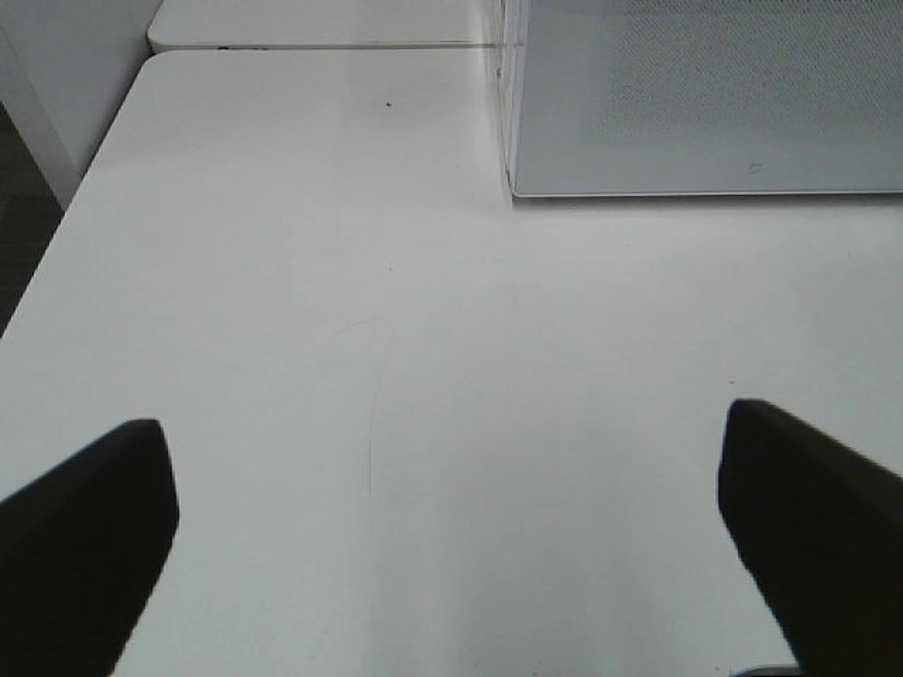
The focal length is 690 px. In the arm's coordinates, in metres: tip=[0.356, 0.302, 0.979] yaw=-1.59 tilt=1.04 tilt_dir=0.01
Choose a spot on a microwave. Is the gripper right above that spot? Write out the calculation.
Microwave: pixel (704, 99)
Where the gripper would land: below the image
Error right in the image ≈ 0.169 m
Error up in the image ≈ 0.355 m
Image right, in the arm's axes = (cos(yaw), sin(yaw)) = (cos(-1.59), sin(-1.59)) = (-0.019, -1.000)
Image up, in the arm's axes = (-sin(yaw), cos(yaw)) = (1.000, -0.019)
Move = error right × image right + error up × image up = 0.169 × (-0.019, -1.000) + 0.355 × (1.000, -0.019) = (0.352, -0.176) m
Target = tip + move = (0.356, 0.302) + (0.352, -0.176) = (0.708, 0.126) m
Distance to move = √(0.352² + (-0.176)²) = 0.394 m
Lined up (within 0.02 m)? 0.394 ≥ 0.02, so no
